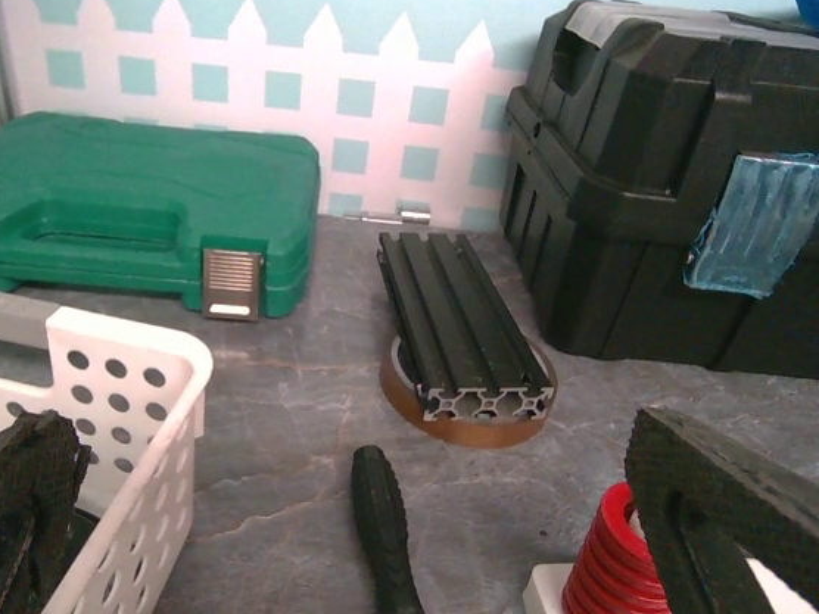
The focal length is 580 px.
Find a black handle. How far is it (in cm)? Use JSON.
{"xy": [385, 517], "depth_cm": 22.2}
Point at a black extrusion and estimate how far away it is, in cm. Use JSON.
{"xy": [458, 327], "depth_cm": 30.0}
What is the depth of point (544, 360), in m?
0.318
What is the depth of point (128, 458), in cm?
21.6
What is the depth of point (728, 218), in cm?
27.8
